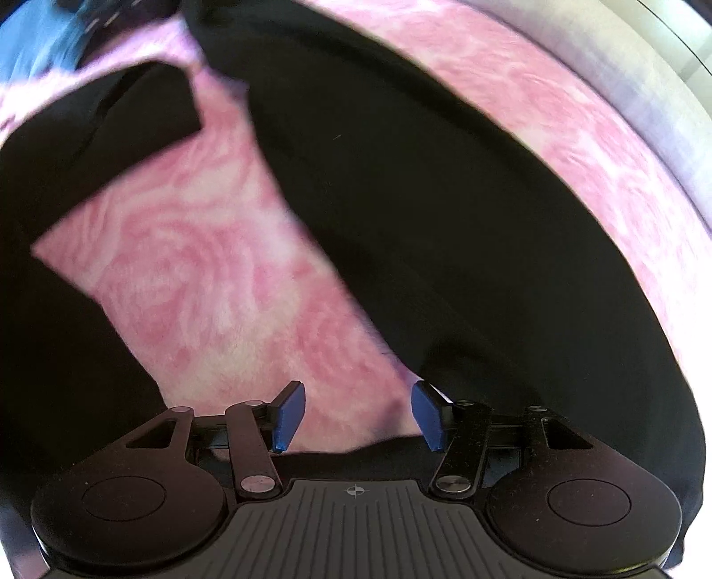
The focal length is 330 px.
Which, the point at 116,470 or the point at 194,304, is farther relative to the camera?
the point at 194,304

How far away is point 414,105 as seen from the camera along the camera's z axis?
24.7 centimetres

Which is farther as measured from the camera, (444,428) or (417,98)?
(417,98)

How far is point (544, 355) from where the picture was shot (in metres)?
0.191

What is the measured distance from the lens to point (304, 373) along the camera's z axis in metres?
0.173

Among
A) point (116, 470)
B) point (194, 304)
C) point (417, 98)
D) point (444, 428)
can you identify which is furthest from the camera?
point (417, 98)

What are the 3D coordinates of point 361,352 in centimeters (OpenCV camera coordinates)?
(0.7, 2.4, 17.9)

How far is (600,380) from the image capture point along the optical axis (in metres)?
0.190

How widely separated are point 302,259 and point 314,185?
0.174ft

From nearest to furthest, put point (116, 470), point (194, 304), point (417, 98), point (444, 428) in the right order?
point (116, 470) < point (444, 428) < point (194, 304) < point (417, 98)

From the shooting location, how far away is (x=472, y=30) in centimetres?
33.8

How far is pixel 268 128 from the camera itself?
21.5 centimetres

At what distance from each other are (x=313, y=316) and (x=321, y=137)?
0.132 meters

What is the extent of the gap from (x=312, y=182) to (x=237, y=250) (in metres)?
0.066

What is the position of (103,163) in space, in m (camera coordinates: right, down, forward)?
(-0.180, -0.105, 0.182)

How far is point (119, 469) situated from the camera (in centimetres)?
5.3

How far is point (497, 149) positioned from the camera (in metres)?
0.246

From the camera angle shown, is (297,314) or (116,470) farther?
(297,314)

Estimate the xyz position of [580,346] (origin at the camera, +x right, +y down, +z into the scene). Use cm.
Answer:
(16.5, 2.8, 19.7)

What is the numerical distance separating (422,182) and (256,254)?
0.123 meters

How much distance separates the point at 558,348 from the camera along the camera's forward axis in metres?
0.193

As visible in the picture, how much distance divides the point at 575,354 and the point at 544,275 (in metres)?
0.061

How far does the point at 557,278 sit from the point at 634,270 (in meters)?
0.144
